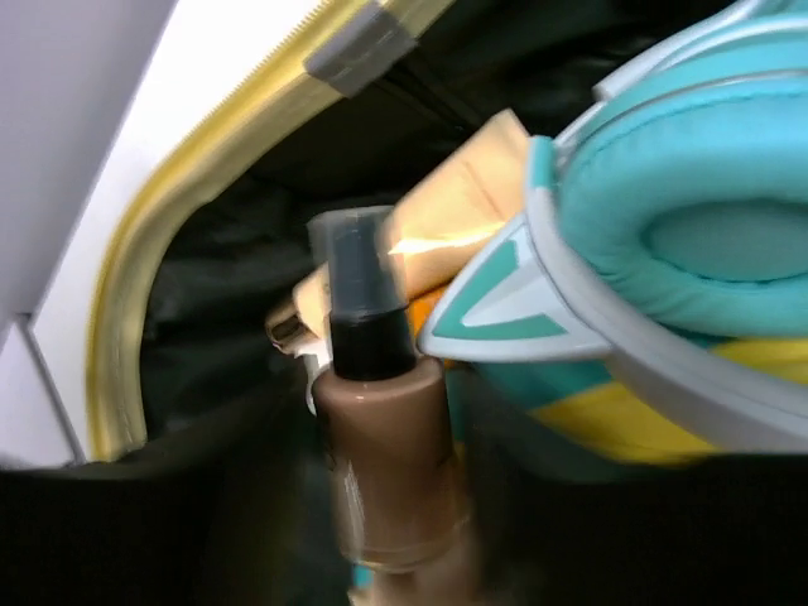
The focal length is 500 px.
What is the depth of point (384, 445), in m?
0.118
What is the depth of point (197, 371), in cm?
24.6
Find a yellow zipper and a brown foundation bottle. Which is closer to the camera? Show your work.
Yellow zipper: pixel (279, 97), depth ≈ 16.3 cm
Brown foundation bottle: pixel (380, 397), depth ≈ 11.6 cm
Depths: 11.6 < 16.3
Closer to the camera: brown foundation bottle
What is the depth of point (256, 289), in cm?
23.9
